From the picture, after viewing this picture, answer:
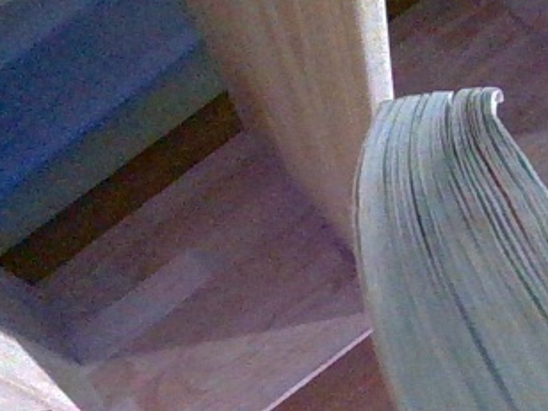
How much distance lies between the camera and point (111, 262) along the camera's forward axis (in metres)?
0.84

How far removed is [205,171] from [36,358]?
315 millimetres

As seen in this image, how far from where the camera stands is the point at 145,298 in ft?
2.63

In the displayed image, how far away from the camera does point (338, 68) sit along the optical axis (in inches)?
17.22

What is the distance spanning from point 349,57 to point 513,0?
571 mm

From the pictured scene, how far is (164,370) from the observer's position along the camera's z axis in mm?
744

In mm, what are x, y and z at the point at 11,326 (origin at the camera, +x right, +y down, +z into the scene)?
(-248, 114, 662)

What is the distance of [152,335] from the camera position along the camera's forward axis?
2.532 ft

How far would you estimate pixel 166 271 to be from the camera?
814mm

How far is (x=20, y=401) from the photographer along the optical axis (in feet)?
1.81

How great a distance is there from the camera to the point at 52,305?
0.83 metres

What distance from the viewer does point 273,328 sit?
0.74 meters

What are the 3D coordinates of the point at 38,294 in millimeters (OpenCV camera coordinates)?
(-271, 103, 813)

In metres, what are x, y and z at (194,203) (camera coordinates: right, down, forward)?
(-0.094, -0.001, 0.854)
